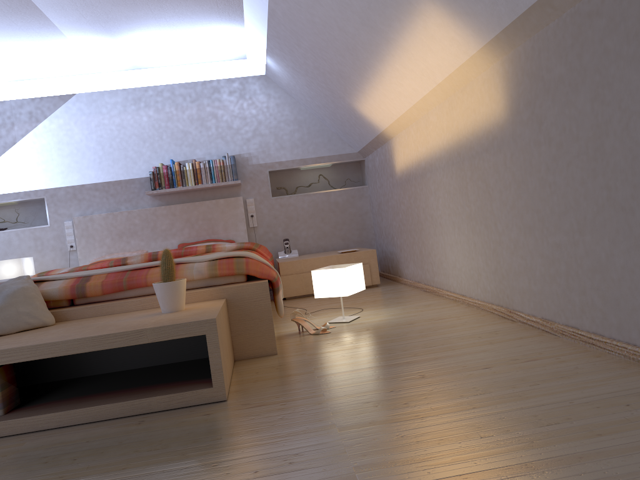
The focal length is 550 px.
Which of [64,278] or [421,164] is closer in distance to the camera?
[64,278]

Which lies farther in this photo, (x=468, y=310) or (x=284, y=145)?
(x=284, y=145)

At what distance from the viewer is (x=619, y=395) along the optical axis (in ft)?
5.13

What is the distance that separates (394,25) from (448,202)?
112 centimetres

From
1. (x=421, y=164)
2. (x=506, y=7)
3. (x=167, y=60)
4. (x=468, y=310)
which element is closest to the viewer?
(x=506, y=7)

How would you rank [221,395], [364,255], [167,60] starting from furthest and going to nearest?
[167,60] > [364,255] > [221,395]

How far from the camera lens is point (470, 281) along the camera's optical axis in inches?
129

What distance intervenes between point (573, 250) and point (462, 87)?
4.07 ft

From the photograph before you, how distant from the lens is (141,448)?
1648mm

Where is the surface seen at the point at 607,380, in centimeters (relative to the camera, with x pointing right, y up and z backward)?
(88, -43, -170)

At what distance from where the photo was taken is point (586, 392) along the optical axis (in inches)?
63.8

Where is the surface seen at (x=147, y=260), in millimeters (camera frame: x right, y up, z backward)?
(-1389, -168, -4454)

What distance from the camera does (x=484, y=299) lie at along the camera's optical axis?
3.12 metres

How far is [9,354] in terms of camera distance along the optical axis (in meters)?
1.93

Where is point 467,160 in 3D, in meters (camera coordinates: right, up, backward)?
(0.82, 0.44, -3.08)

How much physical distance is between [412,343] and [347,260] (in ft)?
7.60

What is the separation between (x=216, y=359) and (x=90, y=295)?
99cm

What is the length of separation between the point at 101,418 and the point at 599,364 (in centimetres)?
174

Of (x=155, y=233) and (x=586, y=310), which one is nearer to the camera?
(x=586, y=310)

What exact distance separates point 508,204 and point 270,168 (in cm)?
338

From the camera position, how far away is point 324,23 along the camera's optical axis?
11.7 ft

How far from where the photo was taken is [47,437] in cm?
187

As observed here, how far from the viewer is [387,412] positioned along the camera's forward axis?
1.68m
